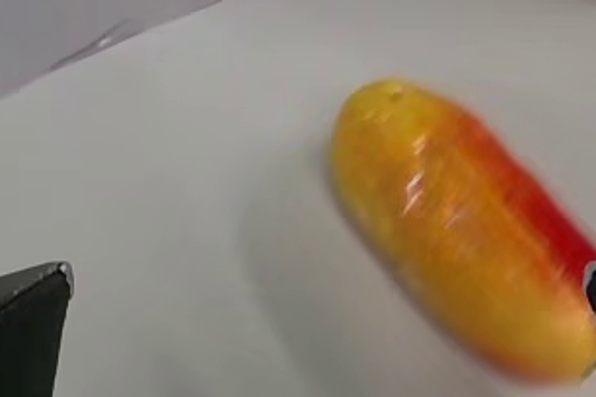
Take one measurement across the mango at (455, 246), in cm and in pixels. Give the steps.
Actual size ≈ 4.4 cm
Endpoints: (408, 291), (532, 176)
Size in pixels = sqrt((532 - 408)^2 + (291 - 176)^2) = 169 px
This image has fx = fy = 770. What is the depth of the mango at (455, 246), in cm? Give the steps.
Depth = focal length * actual size / size in pixels = 770 * 4.4 / 169 = 20.0 cm
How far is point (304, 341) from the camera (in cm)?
22.5
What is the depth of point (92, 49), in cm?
33.0
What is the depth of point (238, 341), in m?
0.23
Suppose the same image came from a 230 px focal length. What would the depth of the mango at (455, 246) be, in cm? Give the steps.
Depth = focal length * actual size / size in pixels = 230 * 4.4 / 169 = 6.0 cm
